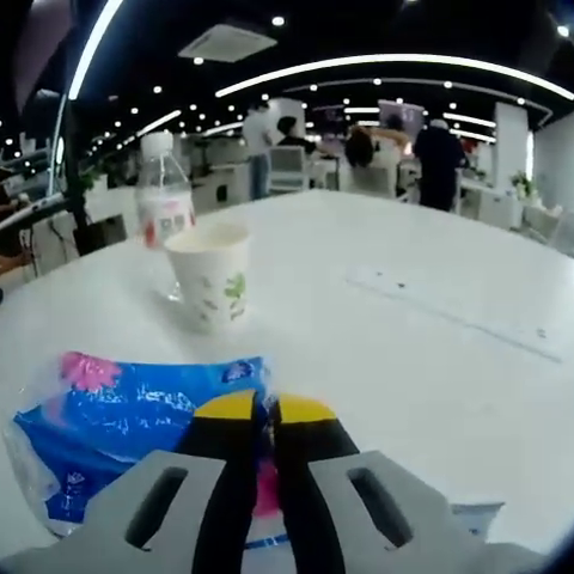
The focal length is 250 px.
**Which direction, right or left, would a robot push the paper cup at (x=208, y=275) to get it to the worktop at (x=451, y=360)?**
right

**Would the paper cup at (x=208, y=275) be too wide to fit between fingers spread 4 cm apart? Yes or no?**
yes

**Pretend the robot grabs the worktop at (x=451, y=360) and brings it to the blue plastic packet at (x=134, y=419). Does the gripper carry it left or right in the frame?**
left

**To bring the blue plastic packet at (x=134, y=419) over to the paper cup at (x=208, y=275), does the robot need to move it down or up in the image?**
up

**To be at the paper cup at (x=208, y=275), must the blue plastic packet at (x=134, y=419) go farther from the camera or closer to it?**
farther

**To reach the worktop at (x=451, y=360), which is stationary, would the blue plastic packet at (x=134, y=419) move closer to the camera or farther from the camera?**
farther

